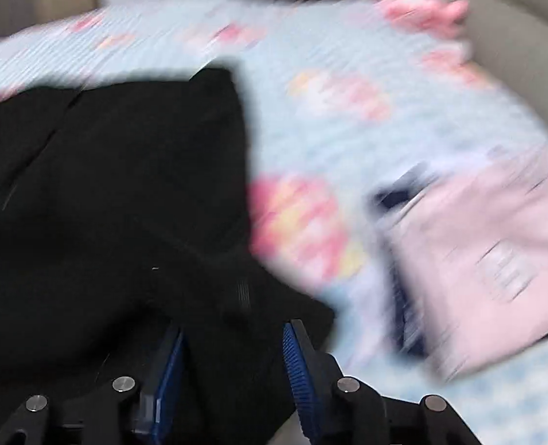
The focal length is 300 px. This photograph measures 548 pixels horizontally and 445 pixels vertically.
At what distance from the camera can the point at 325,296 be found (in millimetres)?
192

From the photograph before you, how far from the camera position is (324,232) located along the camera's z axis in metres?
0.22

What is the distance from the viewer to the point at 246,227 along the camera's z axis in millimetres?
217

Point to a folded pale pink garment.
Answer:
[499,255]

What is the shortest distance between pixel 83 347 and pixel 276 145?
233mm

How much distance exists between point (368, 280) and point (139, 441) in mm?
178

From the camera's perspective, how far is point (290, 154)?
274 millimetres

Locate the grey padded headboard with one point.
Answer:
(529,55)

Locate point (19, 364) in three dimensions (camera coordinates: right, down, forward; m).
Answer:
(-0.158, 0.086, 0.121)

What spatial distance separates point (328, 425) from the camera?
6.4cm

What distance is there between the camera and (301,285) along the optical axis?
0.20m

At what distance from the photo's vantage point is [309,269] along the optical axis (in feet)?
0.67

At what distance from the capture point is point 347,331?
0.18 metres

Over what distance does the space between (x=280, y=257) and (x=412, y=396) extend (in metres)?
0.13

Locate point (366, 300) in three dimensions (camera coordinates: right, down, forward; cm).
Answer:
(6.3, 5.1, 19.2)
